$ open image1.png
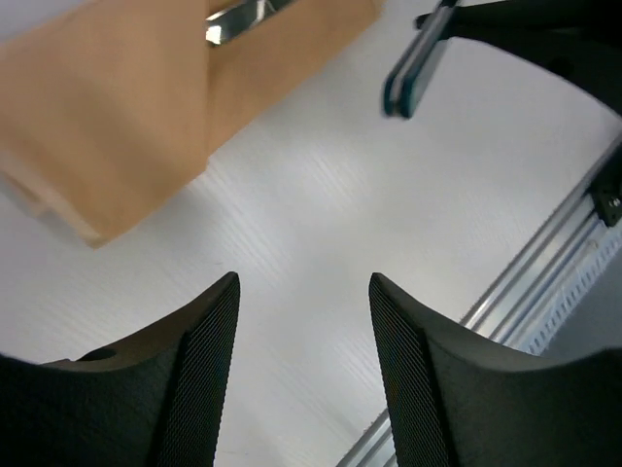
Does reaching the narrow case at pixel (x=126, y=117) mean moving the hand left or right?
Left, that's it.
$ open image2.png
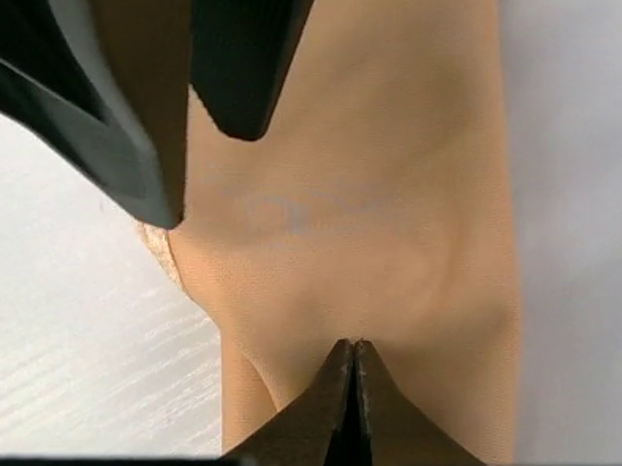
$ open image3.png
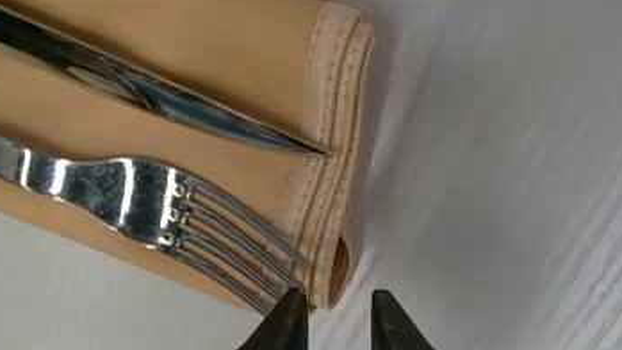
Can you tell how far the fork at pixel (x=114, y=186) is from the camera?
Looks like 18.2 cm.
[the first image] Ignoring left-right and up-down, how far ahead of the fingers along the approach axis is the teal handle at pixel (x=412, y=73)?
Looks like 4.4 cm.
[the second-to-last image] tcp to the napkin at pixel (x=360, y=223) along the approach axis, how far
3.5 cm along the approach axis.
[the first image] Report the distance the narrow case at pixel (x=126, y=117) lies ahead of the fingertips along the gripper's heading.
Approximately 10.0 cm.
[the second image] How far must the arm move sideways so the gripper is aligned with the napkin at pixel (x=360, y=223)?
0.3 cm to the right to line up with the napkin at pixel (x=360, y=223).
